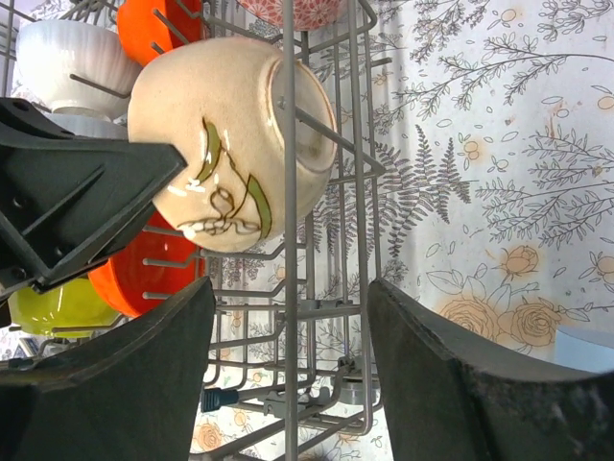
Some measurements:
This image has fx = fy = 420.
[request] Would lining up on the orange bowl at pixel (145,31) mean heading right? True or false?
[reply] False
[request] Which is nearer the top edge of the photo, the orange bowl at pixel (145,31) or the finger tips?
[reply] The orange bowl at pixel (145,31)
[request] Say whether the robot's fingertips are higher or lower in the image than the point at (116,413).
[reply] Higher
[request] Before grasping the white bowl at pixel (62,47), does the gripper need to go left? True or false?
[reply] True
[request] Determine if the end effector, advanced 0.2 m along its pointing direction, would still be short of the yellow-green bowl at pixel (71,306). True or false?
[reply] False
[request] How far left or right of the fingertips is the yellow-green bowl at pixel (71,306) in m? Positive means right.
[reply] -0.184
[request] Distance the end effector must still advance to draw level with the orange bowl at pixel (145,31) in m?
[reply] 0.257
